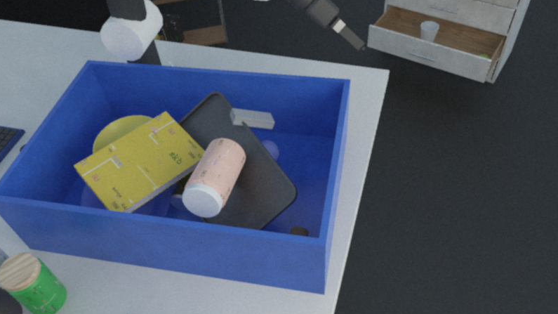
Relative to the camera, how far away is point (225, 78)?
102.4 centimetres

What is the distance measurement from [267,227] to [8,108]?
2.643ft

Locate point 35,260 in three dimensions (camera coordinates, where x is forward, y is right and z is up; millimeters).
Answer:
(789, -411, -174)

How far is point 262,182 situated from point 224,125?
0.150m

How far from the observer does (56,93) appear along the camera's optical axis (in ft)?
4.187

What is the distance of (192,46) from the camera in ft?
4.531

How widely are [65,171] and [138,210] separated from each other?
197mm

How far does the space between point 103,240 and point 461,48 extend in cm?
201.8

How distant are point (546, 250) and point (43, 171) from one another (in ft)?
5.543

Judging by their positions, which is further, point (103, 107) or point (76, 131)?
point (103, 107)

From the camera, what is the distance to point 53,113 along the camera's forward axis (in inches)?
37.94

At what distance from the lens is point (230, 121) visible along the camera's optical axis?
0.958 m

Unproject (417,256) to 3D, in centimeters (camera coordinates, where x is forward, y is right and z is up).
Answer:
(174.9, 51.8, -37.2)

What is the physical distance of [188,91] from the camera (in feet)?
3.531

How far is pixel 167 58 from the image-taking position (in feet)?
4.429

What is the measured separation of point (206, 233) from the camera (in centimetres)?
76.2

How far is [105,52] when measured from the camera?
4.561 feet

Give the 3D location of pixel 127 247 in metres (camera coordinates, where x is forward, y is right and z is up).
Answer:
(0.857, -0.278, -0.166)

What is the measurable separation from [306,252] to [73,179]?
599 millimetres
